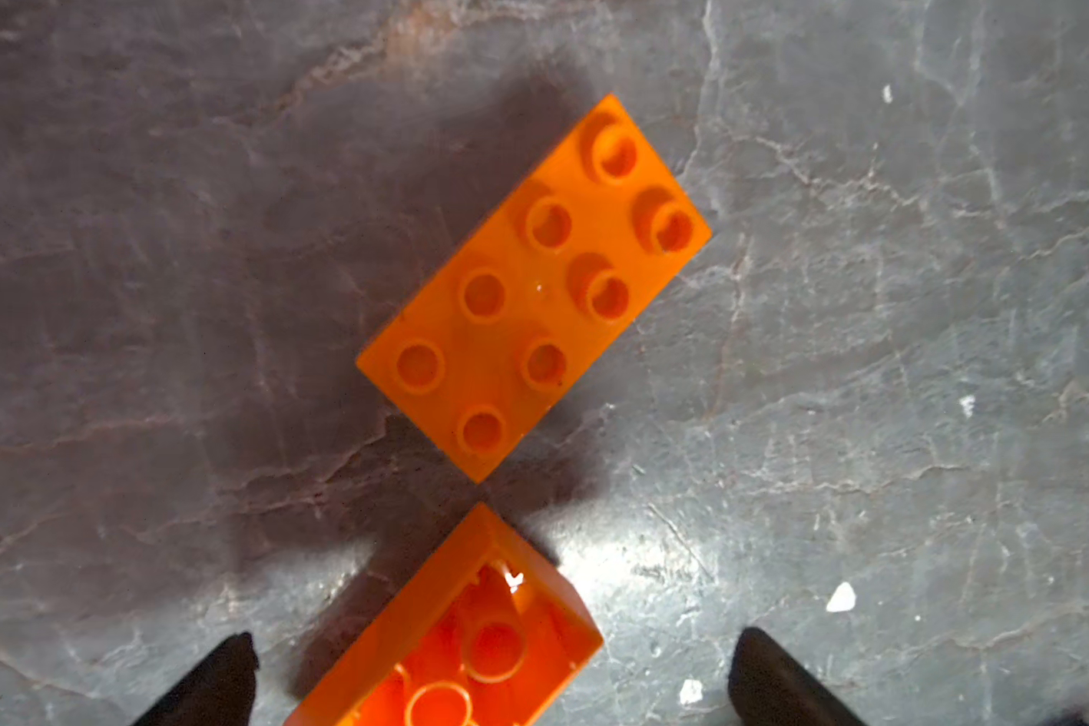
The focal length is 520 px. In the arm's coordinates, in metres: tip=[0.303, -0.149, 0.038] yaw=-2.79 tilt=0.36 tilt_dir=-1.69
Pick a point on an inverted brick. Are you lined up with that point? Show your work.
Inverted brick: pixel (433, 697)
Spot straight below the gripper: (482, 636)
Error right in the image ≈ -0.010 m
Error up in the image ≈ -0.012 m
Image right, in the arm's axes = (cos(yaw), sin(yaw)) = (cos(-2.79), sin(-2.79)) = (-0.939, -0.344)
Image up, in the arm's axes = (-sin(yaw), cos(yaw)) = (0.344, -0.939)
Move = error right * image right + error up * image up = -0.010 * (-0.939, -0.344) + (-0.012) * (0.344, -0.939) = (0.005, 0.015) m
Target = tip + move = (0.303, -0.149) + (0.005, 0.015) = (0.308, -0.134) m
Length of the move = sqrt(0.005^2 + 0.015^2) = 0.016 m
Lined up (within 0.02 m)? 0.016 < 0.02, so yes
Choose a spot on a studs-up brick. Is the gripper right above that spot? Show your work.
Studs-up brick: pixel (533, 290)
Spot straight below the gripper: (482, 636)
Error right in the image ≈ 0.009 m
Error up in the image ≈ 0.063 m
Image right, in the arm's axes = (cos(yaw), sin(yaw)) = (cos(-2.79), sin(-2.79)) = (-0.939, -0.344)
Image up, in the arm's axes = (-sin(yaw), cos(yaw)) = (0.344, -0.939)
Move = error right * image right + error up * image up = 0.009 * (-0.939, -0.344) + 0.063 * (0.344, -0.939) = (0.013, -0.062) m
Target = tip + move = (0.303, -0.149) + (0.013, -0.062) = (0.316, -0.211) m
Length of the move = sqrt(0.013^2 + (-0.062)^2) = 0.063 m
Lined up (within 0.02 m)? 0.063 >= 0.02, so no
